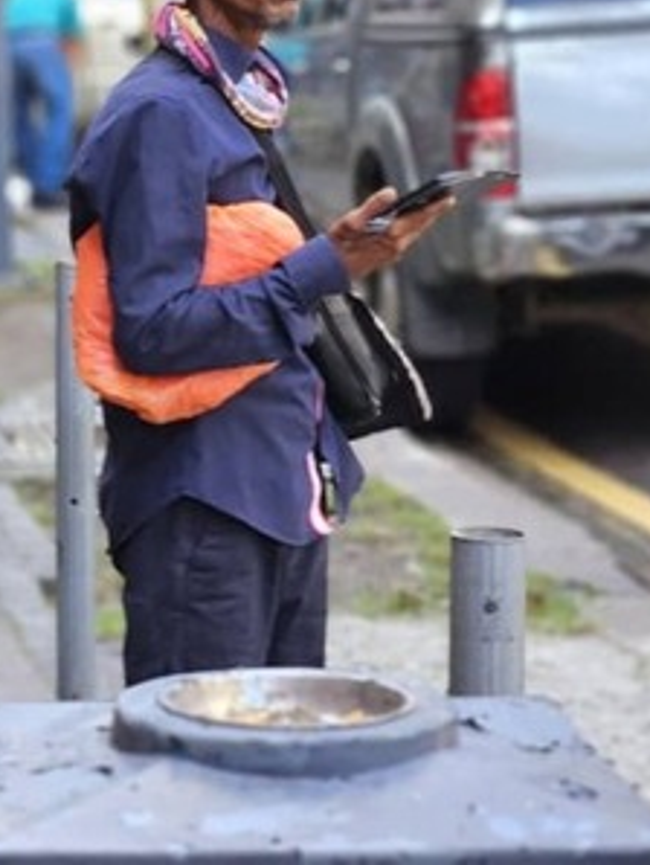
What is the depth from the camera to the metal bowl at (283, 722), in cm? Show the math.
Opposite edges: (112, 724), (457, 724)
Real size across the view ≈ 37.8 cm
Apparent size = 457 - 112 = 345 px
Focal length ≈ 3480 px
Distance from the camera = focal length · real size / apparent size = 3480 · 37.8 / 345 = 381.3 cm
